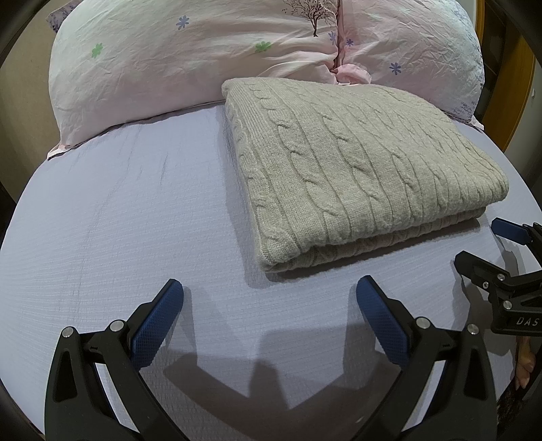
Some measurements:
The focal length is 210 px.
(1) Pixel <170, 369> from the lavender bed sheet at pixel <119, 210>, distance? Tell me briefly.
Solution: Straight line: 0.135 m.
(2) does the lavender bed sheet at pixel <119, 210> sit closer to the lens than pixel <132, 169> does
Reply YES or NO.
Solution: YES
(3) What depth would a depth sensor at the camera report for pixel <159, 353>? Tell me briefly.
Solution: I'd say 0.090 m.
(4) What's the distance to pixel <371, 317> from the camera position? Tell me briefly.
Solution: Pixel <371, 317> sits about 0.086 m away.
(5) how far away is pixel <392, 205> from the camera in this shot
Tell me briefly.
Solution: Somewhere near 0.100 m.
